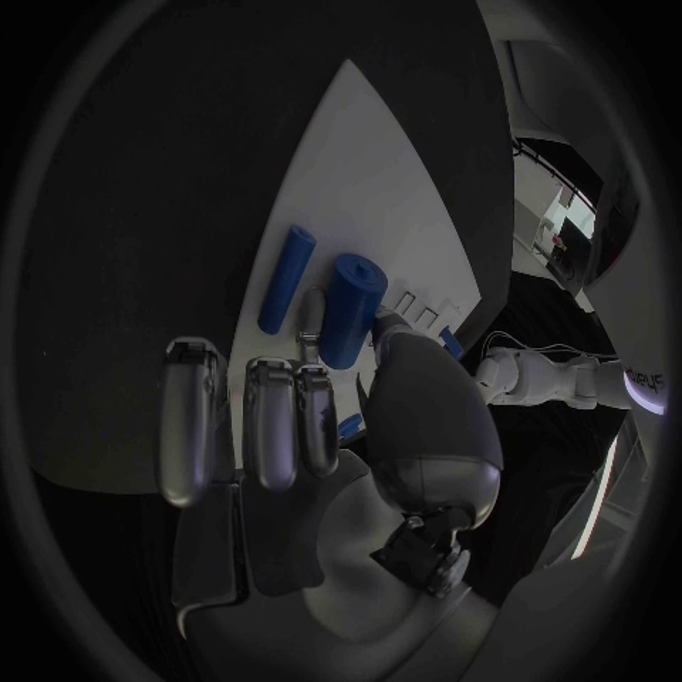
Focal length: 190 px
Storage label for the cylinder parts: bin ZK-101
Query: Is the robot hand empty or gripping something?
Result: gripping something
Query: Give me the depth of the point at <304, 206>. A rough figure will do.
Result: About 9 centimetres.
Query: Work out how far the point at <289, 336> is from the camera's viewpoint. A rough figure will do.
Result: About 13 centimetres.
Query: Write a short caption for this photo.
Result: Robot hand working with parts over a pale board
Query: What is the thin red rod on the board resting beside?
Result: The thin rod is blue, not red, and it lies beside a fatter cylinder.
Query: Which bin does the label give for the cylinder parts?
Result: The label says they go in bin ZK-101.
Query: does the camera sit more than 7 centimetres from the fat blue cylinder at <350, 309>
Answer yes or no.
Result: Yes.
